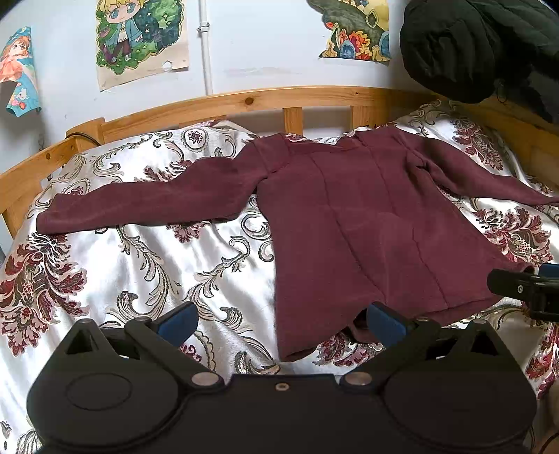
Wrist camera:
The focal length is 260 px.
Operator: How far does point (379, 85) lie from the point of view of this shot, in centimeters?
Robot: Approx. 64.9 cm.
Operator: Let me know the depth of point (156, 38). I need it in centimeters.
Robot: Approx. 45.5 cm.
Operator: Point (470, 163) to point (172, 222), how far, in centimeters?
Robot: Approx. 57.0 cm.
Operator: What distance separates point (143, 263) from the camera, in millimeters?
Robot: Approx. 276 mm.
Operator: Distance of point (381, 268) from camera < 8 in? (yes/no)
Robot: No.
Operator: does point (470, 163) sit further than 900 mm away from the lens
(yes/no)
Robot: No.
